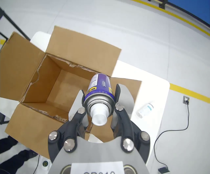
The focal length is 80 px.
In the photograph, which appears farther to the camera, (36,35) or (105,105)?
(36,35)

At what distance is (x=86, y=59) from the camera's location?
33.2 cm

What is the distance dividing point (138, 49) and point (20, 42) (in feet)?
4.70

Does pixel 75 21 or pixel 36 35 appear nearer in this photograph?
pixel 36 35

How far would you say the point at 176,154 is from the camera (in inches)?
37.38

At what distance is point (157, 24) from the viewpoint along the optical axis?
144.1 cm

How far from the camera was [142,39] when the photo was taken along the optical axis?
1.34 m

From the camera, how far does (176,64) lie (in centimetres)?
127.2

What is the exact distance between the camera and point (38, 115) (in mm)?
287

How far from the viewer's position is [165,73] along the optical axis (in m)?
1.22

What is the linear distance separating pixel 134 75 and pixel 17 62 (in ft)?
1.82

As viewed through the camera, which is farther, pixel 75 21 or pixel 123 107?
pixel 75 21

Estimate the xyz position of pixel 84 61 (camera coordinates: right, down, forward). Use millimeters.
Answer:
(-74, -96, 332)

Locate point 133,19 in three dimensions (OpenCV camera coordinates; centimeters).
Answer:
(60.5, -123.9, 144.2)

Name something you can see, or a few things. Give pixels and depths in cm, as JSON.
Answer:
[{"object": "spray can", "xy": [100, 87], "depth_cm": 10.7}]

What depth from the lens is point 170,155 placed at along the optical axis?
3.098 ft

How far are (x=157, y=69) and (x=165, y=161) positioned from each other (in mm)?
1269

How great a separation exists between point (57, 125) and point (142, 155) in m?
0.31
